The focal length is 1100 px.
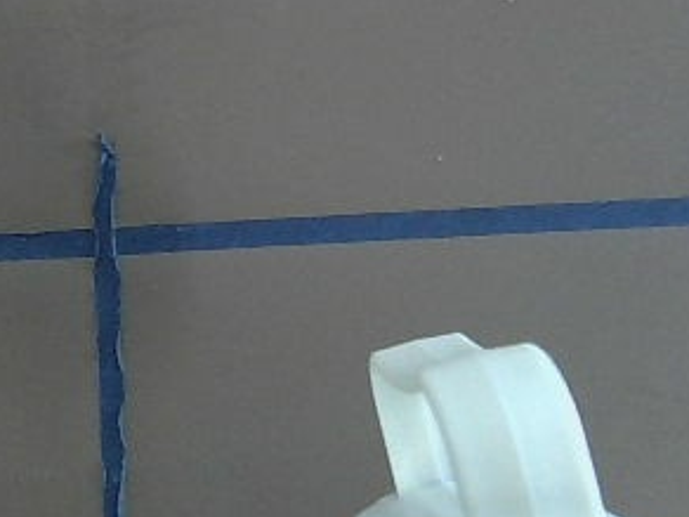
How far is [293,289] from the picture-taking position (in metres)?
0.388

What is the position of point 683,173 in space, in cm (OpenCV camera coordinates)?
(12.0, -3.0, 40.3)

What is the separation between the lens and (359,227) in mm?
391

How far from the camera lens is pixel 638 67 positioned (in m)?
0.401

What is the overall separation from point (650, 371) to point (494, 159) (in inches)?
3.70

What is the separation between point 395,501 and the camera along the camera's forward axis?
7.35 inches

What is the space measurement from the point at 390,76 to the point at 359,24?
2.1cm

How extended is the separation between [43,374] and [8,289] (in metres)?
0.032

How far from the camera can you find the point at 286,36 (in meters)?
0.387

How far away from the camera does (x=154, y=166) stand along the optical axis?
38.2 cm

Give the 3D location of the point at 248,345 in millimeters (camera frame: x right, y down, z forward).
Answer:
(-34, 31, 387)

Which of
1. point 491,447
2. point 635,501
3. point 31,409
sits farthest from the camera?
point 635,501

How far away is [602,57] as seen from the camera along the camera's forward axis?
399 mm

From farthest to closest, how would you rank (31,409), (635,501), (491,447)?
(635,501) > (31,409) > (491,447)

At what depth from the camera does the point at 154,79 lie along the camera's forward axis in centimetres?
38.2

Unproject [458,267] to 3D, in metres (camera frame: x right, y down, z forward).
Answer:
(0.040, 0.003, 0.395)

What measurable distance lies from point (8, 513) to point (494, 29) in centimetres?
24.2

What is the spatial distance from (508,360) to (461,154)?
23.8cm

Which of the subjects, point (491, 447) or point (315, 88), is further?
point (315, 88)

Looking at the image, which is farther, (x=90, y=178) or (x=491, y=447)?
(x=90, y=178)

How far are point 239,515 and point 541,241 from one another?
0.145 m

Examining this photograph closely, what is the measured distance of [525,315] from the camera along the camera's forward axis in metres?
0.398
